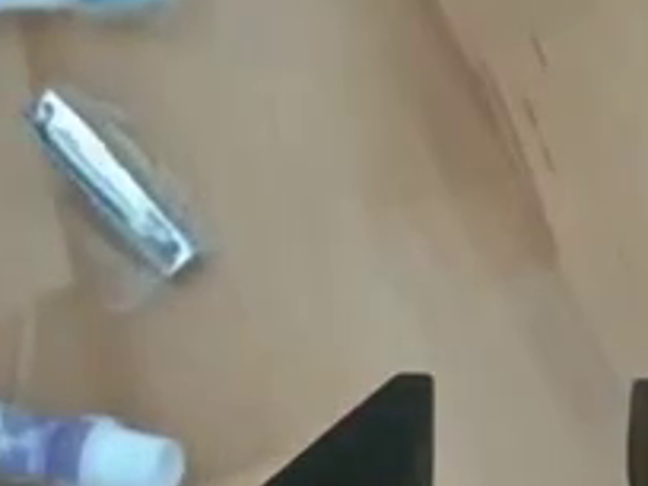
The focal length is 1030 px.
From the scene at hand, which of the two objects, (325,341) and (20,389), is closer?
(325,341)

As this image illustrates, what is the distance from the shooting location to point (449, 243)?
29.0cm

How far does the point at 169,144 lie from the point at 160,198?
21 mm

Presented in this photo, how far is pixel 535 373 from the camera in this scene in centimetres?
26.8

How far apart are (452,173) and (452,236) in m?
0.020

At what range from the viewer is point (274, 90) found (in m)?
0.330

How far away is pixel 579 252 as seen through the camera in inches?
10.84

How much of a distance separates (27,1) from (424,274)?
6.99 inches

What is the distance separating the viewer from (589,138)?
11.28 inches

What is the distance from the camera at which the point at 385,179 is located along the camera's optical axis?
0.998ft

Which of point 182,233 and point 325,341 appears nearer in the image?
point 325,341

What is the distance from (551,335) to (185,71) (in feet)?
0.498

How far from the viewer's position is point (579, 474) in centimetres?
25.4

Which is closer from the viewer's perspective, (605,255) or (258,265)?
(605,255)

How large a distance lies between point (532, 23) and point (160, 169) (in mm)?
124

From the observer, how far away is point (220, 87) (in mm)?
337

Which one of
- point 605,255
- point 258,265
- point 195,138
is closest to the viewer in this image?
point 605,255

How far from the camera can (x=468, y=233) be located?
0.289 metres

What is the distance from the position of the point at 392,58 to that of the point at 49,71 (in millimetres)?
122

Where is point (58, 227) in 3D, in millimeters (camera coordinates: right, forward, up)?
(-82, 338, 5)

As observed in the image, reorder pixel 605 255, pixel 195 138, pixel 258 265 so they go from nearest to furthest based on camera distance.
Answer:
pixel 605 255 → pixel 258 265 → pixel 195 138

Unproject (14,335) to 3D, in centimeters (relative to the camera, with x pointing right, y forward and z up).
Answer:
(-9.3, 32.9, -2.8)

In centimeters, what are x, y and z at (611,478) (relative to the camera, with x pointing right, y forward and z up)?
(7.2, 25.1, -5.9)
